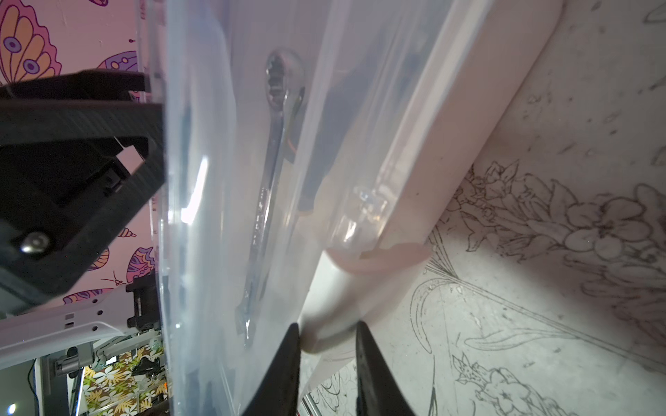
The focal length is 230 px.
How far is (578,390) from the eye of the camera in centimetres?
9.6

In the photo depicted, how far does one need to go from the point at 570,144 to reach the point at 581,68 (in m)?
0.027

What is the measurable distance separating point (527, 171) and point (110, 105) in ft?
0.533

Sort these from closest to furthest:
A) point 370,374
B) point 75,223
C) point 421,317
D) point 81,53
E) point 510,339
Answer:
point 370,374 → point 75,223 → point 510,339 → point 421,317 → point 81,53

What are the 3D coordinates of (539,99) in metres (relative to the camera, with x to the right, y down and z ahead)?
(0.090, -0.041, 0.099)

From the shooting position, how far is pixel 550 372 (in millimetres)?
102

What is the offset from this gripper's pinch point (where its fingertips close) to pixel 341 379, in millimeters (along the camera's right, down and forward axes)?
(12, 102, 123)

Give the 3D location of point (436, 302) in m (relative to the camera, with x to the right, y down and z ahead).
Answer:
(0.066, 0.055, 0.140)

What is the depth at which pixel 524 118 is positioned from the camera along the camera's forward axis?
0.103 meters

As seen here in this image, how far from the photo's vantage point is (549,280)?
0.329 feet

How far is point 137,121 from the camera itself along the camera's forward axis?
7.8 cm

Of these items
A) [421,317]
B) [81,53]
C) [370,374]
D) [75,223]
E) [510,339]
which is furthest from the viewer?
[81,53]

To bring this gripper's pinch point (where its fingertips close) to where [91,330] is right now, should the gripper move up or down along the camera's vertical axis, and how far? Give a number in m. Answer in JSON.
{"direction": "down", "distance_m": 0.109}

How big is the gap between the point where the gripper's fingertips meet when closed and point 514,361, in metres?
0.093

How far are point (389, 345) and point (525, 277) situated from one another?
0.335 ft

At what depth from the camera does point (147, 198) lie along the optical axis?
0.293ft

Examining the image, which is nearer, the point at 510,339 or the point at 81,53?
the point at 510,339

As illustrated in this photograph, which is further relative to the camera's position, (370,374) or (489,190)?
(489,190)

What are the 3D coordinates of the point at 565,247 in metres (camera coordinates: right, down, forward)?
(0.098, 0.017, 0.096)

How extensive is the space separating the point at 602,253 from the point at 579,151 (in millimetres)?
37

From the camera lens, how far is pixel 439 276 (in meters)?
0.138

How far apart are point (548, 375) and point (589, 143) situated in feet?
0.304

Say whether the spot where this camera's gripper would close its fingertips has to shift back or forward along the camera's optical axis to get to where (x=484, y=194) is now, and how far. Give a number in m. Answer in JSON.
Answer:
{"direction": "forward", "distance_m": 0.022}

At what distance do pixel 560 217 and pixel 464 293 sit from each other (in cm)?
5.5

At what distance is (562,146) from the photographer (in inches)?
3.73

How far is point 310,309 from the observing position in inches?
3.33
